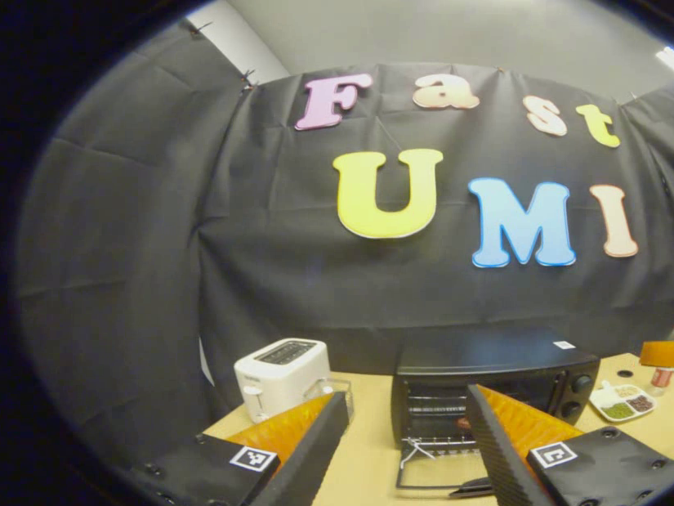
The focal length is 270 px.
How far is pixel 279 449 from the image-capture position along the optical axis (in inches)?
3.00

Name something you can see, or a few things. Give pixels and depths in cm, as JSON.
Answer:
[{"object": "lowered door", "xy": [441, 467], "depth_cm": 28.1}, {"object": "white toaster", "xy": [281, 374], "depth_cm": 44.9}, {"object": "oven", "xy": [494, 366], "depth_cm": 31.9}]

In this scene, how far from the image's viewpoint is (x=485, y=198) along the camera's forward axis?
72.8cm

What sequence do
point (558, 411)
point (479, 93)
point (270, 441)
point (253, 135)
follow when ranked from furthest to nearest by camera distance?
point (253, 135) > point (479, 93) > point (558, 411) > point (270, 441)

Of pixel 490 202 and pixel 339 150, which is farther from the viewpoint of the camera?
pixel 339 150

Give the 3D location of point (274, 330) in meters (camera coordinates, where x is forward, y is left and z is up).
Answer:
(0.872, 0.230, -0.301)

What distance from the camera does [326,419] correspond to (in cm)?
10.4

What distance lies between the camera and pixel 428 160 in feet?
2.64

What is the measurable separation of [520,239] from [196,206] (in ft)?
3.86

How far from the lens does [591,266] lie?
1.824 ft

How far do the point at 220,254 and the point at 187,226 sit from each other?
183 millimetres

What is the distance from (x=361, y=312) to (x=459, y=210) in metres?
0.48

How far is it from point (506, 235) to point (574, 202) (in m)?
0.34

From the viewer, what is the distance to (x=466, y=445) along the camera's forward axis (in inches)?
12.26

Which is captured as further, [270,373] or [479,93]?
[479,93]

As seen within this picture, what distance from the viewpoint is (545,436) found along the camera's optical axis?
52mm

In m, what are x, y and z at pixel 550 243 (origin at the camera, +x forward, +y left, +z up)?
(0.630, -0.668, 0.051)

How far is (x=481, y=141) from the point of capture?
0.77m
